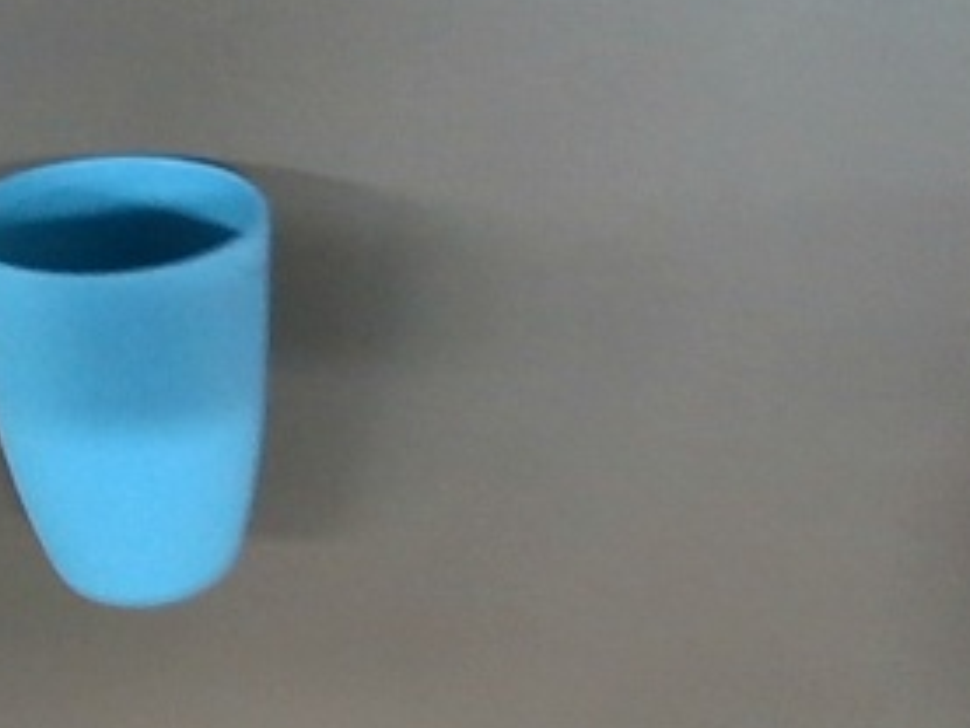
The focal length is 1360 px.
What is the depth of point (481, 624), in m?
0.431
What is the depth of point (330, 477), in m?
0.409
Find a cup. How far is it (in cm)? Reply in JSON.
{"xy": [117, 376], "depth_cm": 31.9}
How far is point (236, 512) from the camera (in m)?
0.367
